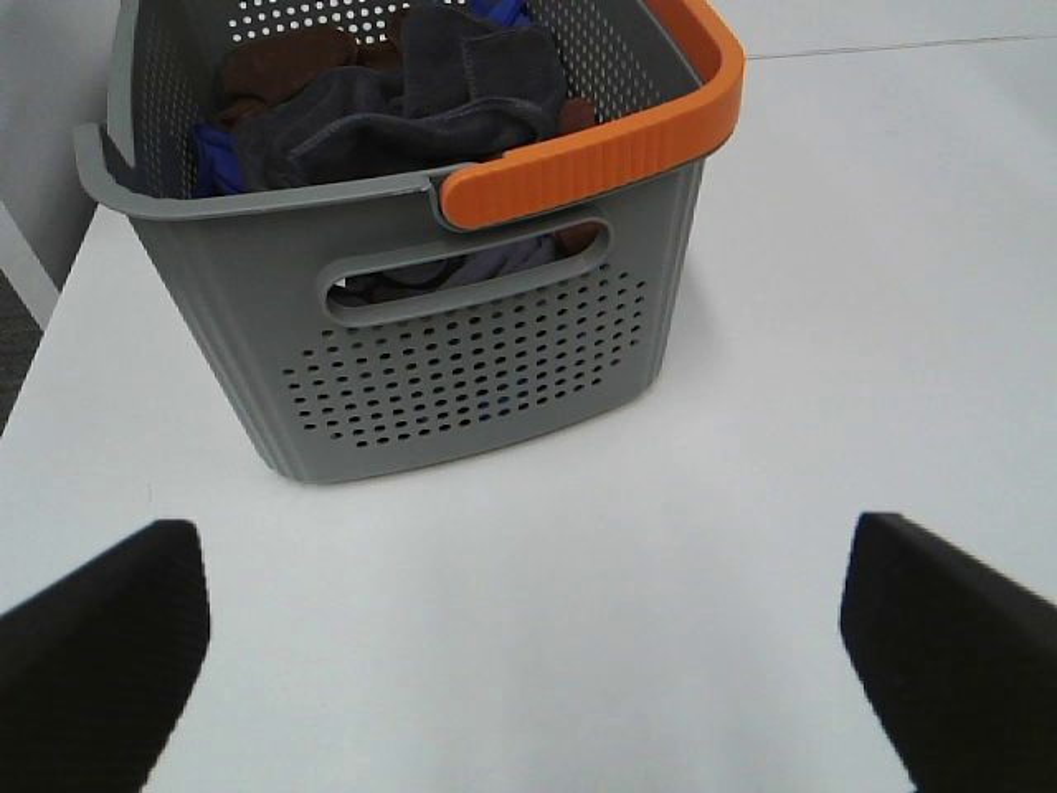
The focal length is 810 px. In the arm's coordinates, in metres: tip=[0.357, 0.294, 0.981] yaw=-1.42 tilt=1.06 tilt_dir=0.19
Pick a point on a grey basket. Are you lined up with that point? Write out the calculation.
Grey basket: pixel (342, 395)
Where the gripper would land if it went straight down: below the picture
Gap right in the picture ≈ -0.089 m
Gap up in the picture ≈ 0.171 m
Picture right, in the arm's axes = (cos(yaw), sin(yaw)) = (cos(-1.42), sin(-1.42)) = (0.150, -0.989)
Picture up, in the arm's axes = (-sin(yaw), cos(yaw)) = (0.989, 0.150)
Move = gap right × picture right + gap up × picture up = -0.089 × (0.150, -0.989) + 0.171 × (0.989, 0.150) = (0.156, 0.114) m
Target = tip + move = (0.357, 0.294) + (0.156, 0.114) = (0.513, 0.408) m
Length of the move = √(0.156² + 0.114²) = 0.193 m
Lined up (within 0.02 m)? 0.193 ≥ 0.02, so no
